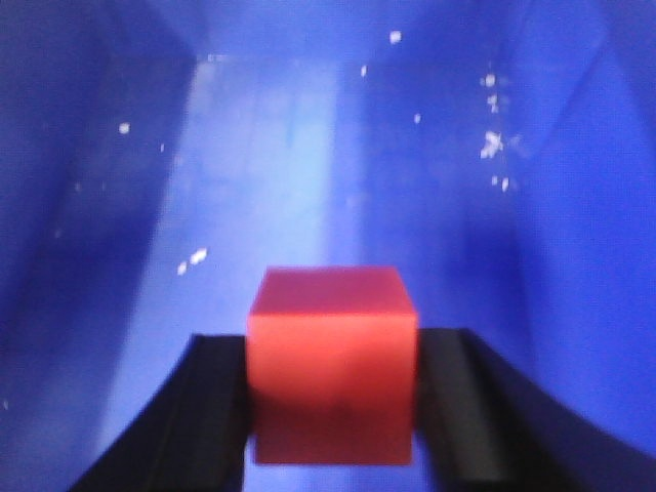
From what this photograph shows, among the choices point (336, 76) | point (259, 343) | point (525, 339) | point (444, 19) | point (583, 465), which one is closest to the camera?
point (583, 465)

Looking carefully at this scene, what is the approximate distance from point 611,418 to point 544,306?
81 millimetres

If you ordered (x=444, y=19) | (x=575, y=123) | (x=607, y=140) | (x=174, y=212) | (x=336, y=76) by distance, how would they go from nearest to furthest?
(x=607, y=140) < (x=575, y=123) < (x=174, y=212) < (x=444, y=19) < (x=336, y=76)

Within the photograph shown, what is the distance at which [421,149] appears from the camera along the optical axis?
36.7 centimetres

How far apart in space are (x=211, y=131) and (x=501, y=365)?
0.320m

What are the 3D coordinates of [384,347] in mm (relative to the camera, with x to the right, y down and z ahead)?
(11, 23, 99)

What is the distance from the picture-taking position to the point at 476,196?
34.7cm

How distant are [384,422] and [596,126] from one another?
0.673 ft

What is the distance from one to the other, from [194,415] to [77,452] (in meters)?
0.229

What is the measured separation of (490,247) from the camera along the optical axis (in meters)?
0.327

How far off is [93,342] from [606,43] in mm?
309

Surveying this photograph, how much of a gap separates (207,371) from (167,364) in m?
0.215

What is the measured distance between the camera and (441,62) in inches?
15.91

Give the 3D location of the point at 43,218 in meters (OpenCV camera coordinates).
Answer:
(-0.183, -0.008, 0.330)

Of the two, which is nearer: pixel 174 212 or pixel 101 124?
pixel 174 212

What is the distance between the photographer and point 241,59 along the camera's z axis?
1.350 ft

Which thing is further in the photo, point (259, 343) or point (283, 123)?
point (283, 123)

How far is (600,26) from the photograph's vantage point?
0.808 feet

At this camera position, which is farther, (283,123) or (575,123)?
(283,123)

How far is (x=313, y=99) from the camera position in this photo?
391 millimetres

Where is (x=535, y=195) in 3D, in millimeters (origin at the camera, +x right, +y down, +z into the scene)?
(130, -22, 324)

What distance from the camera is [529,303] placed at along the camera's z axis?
30.6cm

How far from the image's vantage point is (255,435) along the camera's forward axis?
10.3cm
